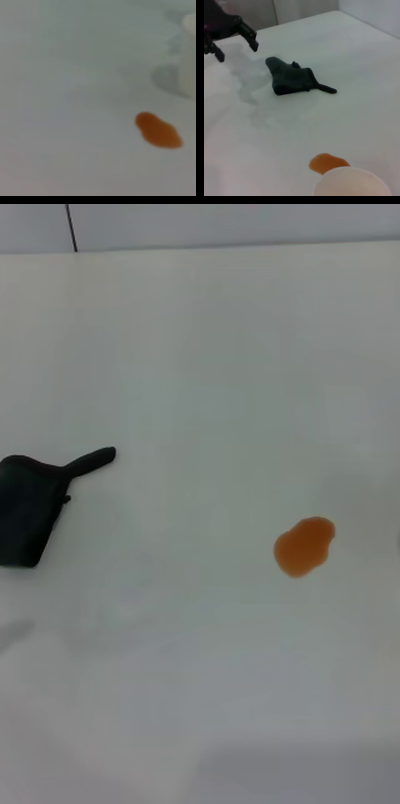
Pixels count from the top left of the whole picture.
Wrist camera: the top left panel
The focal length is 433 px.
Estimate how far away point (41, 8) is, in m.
0.638
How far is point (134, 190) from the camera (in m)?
0.352
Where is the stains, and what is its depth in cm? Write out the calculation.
Pixel: (158, 130)
Edge pixels: (135, 118), (180, 146)
Apparent size = √((180 - 135)² + (146 - 118)²) = 53 px
Physical size ≈ 5.3 cm
Distance from the camera = focal length · physical size / apparent size = 433 · 5.3 / 53 = 43.3 cm
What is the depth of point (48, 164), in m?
0.365
